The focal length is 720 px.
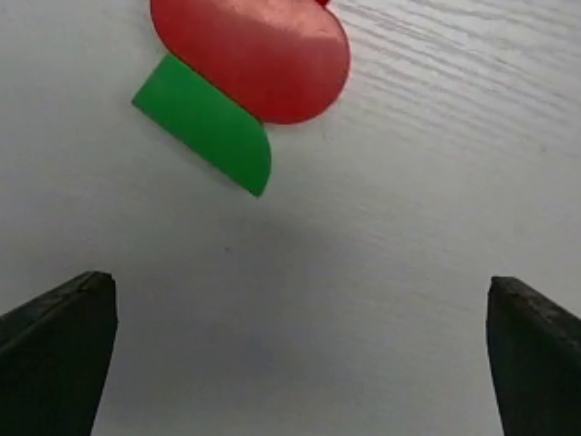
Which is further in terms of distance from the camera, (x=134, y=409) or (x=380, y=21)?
(x=134, y=409)

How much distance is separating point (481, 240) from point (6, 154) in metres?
0.168

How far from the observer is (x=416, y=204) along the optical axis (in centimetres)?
25.5

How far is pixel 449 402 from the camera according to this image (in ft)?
0.885

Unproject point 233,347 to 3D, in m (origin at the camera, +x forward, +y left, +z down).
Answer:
(0.262, 0.020, 0.047)

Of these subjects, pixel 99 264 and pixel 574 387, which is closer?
pixel 574 387

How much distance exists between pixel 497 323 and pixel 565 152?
137 mm

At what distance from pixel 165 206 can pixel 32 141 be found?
0.162 feet

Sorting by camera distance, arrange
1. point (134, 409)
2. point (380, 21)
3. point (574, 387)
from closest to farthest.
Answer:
point (574, 387)
point (380, 21)
point (134, 409)

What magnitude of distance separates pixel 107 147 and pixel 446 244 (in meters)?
0.124

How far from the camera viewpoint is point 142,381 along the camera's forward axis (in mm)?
263

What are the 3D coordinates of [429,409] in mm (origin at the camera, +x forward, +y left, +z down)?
(270, -53, 72)

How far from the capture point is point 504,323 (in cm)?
13.2

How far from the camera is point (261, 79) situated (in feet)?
0.701

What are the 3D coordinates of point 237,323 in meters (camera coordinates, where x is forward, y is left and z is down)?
(0.260, 0.019, 0.038)

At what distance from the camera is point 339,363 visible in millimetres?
265

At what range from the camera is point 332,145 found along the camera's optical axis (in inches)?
9.84

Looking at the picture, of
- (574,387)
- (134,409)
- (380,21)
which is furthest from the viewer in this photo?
(134,409)

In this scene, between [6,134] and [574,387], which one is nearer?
[574,387]

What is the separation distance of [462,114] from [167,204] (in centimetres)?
10.7

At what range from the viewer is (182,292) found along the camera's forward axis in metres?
0.257

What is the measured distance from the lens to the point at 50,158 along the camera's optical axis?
247 millimetres

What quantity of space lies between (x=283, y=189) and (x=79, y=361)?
5.10 inches
